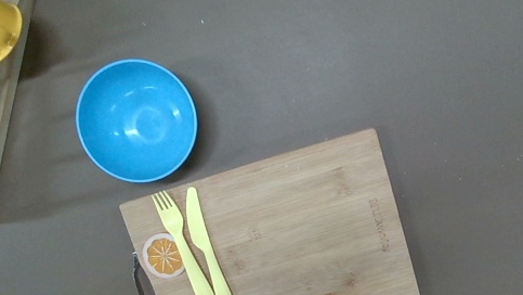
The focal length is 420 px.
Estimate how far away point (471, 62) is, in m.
0.509
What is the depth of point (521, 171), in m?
0.527
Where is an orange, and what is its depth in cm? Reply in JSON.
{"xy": [161, 255], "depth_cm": 52.2}
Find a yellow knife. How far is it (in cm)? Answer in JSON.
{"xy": [195, 218], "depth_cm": 51.6}
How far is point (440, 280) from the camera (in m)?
0.546
